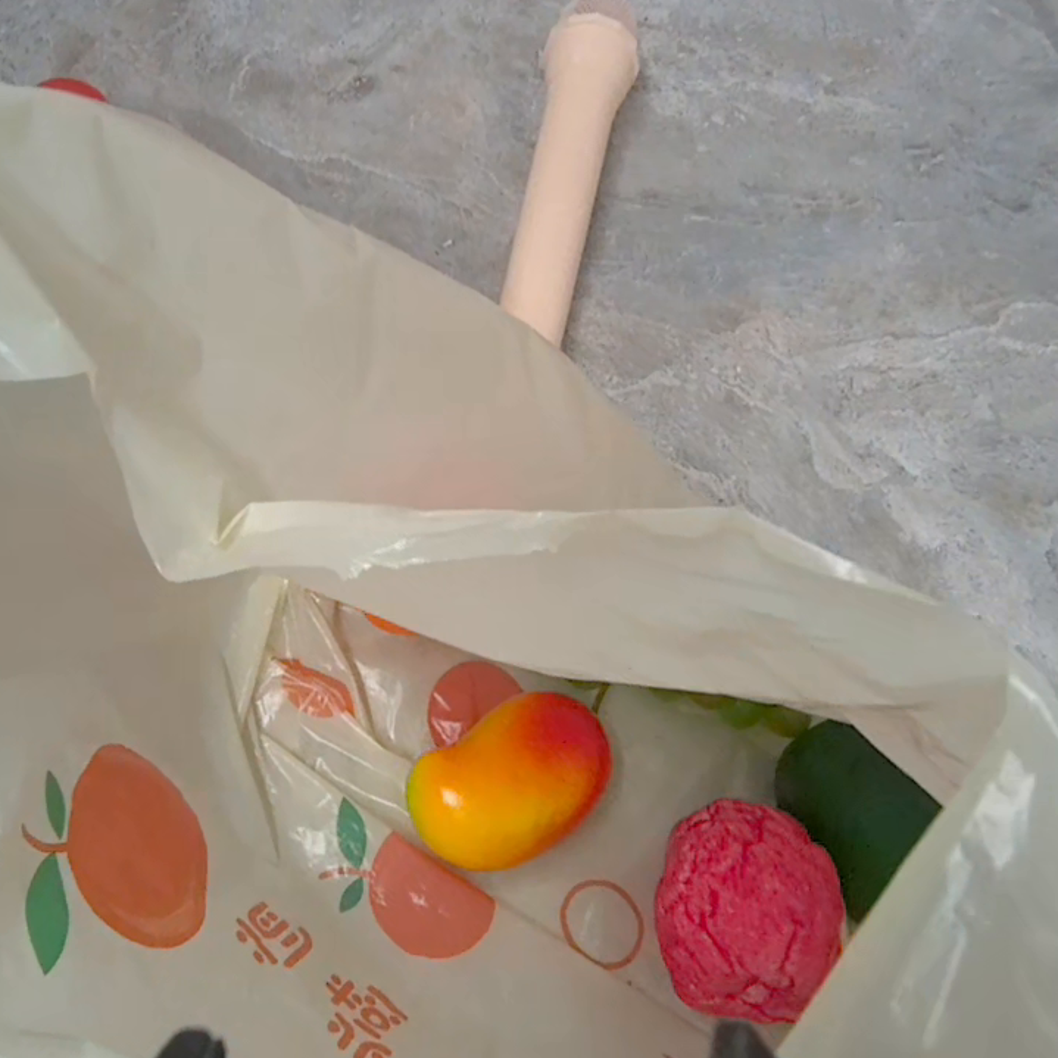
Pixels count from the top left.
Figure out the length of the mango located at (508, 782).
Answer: Roughly 74mm
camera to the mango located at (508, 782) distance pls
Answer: Roughly 344mm
